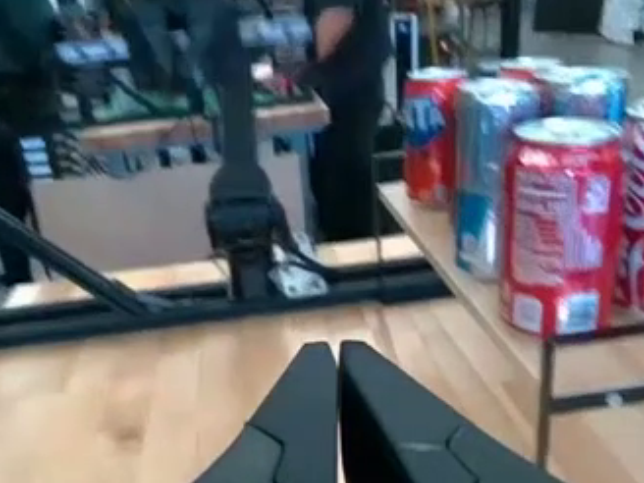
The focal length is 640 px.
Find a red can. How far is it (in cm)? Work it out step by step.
Position in the image: (562, 169)
Endpoints: (555, 333), (567, 117)
Span in pixels = sqrt((567 - 555)^2 + (333 - 117)^2) = 216 px
True span: about 12.2 cm
Depth = focal length * true span / span in pixels = 640 * 12.2 / 216 = 36.1 cm
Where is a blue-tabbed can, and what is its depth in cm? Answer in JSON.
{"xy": [584, 87], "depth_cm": 41.5}
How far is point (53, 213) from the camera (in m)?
2.052
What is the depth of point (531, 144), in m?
0.343
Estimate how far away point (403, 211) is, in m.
0.620
